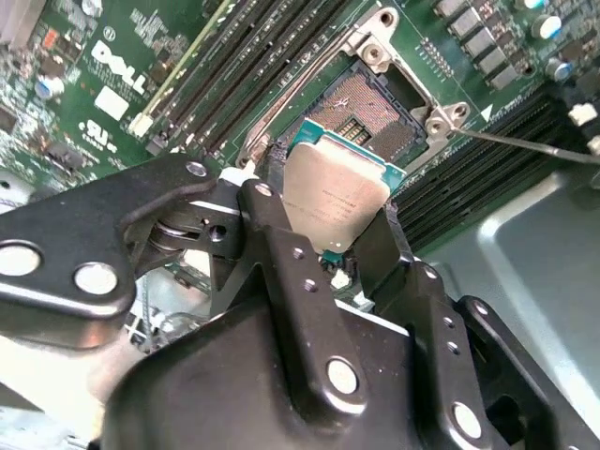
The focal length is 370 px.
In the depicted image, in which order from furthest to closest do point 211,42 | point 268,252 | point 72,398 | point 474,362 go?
1. point 211,42
2. point 474,362
3. point 268,252
4. point 72,398

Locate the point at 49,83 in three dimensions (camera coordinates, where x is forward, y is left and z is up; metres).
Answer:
(0.168, 0.115, 0.064)

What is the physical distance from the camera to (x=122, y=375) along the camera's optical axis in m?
0.059

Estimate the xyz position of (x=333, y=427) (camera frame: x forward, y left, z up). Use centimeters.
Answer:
(5.8, -0.5, -3.2)

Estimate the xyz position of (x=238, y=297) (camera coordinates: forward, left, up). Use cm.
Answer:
(9.3, 1.5, -1.9)

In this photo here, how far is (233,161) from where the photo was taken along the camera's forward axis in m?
0.195

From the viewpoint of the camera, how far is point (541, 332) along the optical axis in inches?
6.13

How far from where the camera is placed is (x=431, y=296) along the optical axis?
103 millimetres

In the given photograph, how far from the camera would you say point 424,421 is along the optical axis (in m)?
0.068

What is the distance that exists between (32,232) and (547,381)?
12.0 cm

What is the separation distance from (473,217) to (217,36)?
16.4cm

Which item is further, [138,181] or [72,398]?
[138,181]

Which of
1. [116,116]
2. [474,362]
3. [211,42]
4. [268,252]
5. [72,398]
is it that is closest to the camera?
[72,398]

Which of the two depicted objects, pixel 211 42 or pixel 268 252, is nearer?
pixel 268 252

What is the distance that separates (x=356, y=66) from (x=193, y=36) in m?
0.072

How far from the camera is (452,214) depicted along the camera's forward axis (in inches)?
8.17

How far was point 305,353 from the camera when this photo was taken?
63mm

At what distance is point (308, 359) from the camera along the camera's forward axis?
0.202 feet

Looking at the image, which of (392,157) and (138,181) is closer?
(138,181)

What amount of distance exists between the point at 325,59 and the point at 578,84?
113 millimetres

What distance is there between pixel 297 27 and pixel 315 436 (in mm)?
151

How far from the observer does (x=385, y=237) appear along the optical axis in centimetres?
14.0

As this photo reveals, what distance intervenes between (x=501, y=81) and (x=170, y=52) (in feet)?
0.483
